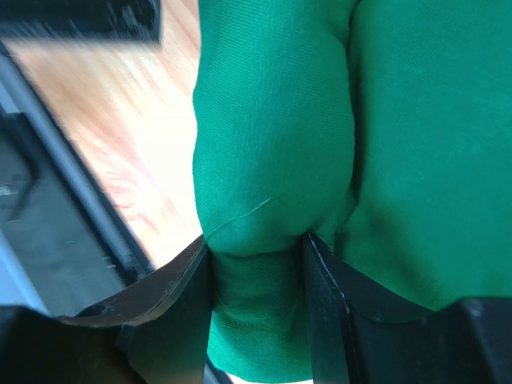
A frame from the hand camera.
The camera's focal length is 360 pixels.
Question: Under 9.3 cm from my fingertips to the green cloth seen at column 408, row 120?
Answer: yes

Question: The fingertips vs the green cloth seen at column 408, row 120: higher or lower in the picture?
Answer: lower

